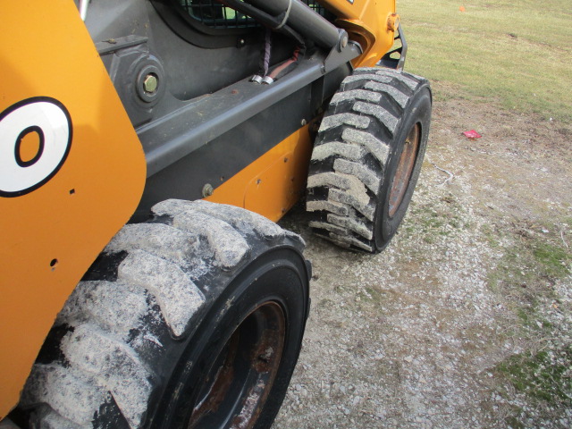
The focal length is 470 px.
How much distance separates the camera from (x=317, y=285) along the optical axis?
2547mm

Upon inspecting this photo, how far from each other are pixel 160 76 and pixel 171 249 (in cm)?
59

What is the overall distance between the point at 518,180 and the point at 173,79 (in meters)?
3.00

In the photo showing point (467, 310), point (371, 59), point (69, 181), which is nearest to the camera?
point (69, 181)

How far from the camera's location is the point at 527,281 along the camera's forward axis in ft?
8.77

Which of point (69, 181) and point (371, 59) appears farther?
point (371, 59)

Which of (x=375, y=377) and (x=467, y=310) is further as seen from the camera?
(x=467, y=310)

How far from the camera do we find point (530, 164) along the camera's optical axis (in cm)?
397

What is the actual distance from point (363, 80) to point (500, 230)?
4.69 feet

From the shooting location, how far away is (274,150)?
7.34 feet

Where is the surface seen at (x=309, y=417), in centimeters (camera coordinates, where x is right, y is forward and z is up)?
(10, 191, -82)

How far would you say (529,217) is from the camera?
10.7 feet

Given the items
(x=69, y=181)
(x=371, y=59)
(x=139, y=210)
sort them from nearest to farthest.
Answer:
1. (x=69, y=181)
2. (x=139, y=210)
3. (x=371, y=59)

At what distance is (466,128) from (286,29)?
315 centimetres

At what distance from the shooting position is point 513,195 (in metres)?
3.49

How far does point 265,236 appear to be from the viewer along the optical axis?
4.34 ft

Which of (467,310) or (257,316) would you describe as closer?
(257,316)

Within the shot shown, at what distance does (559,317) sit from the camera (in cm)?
245

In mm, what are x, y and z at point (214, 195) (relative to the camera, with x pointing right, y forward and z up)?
(-276, 1843, 75)

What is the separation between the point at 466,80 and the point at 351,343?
4742 mm

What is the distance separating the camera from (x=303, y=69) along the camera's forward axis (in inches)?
86.4

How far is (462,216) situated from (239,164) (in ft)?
6.13

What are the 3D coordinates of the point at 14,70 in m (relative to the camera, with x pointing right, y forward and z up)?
(-0.46, 0.81, 0.25)
